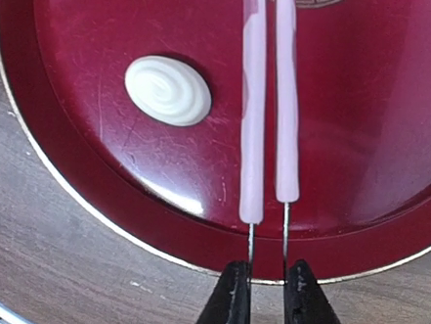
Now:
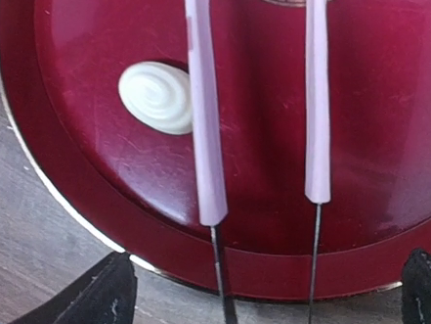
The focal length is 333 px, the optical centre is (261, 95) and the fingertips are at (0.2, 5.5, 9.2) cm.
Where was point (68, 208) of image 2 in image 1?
[73, 193]
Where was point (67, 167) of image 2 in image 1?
[73, 156]
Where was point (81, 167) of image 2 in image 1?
[86, 155]
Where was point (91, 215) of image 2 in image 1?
[96, 201]
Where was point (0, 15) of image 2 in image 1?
out of view
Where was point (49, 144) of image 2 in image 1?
[52, 131]
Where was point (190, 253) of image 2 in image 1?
[189, 235]
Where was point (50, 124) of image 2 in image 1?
[53, 113]
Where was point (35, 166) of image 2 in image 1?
[39, 153]
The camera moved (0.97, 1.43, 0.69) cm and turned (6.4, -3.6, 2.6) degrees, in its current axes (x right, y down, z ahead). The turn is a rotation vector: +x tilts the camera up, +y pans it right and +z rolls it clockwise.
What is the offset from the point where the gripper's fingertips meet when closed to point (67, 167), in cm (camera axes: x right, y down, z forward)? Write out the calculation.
Match in image 1: (73, 156)
Lens distortion: noticeable, but triangulation still works here
Without the rotation = (73, 156) rotated by (-6.4, 3.6, -2.6) degrees = (99, 201)
Parallax in y = 201 - 167 = 34 px
Pixels from centre = 201 - 95 = 106 px
Depth = (focal length * move down - pixels from centre * move ahead) / parallax = (333 * 1.43 - 106 * 0.69) / 34 = (476.19 - 73.14) / 34 = 403.05 / 34 = 11.9 cm
Right of the camera: about -8.0 cm
Down from the camera: about 3.0 cm
From the fingertips = (right, down, depth) - fingertips = (-8.0, 3.0, 11.9) - (0.2, 5.5, 9.2) = (-8.2, -2.5, 2.7) cm
Would the fingertips close on that exact spot? no
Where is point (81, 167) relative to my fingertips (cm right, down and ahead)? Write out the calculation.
Match in image 1: (86, 155)
Lens distortion: noticeable, but triangulation still works here
Without the rotation = (86, 155) rotated by (-6.4, 3.6, -2.6) degrees = (111, 199)
Parallax in y = 199 - 167 = 32 px
Pixels from centre = 199 - 95 = 104 px
Depth = (focal length * move down - pixels from centre * move ahead) / parallax = (333 * 1.43 - 104 * 0.69) / 32 = (476.19 - 71.76) / 32 = 404.43 / 32 = 12.6 cm
Right of the camera: about -7.7 cm
Down from the camera: about 3.1 cm
From the fingertips = (right, down, depth) - fingertips = (-7.7, 3.1, 12.6) - (0.2, 5.5, 9.2) = (-7.9, -2.4, 3.4) cm
Would the fingertips close on that exact spot? no
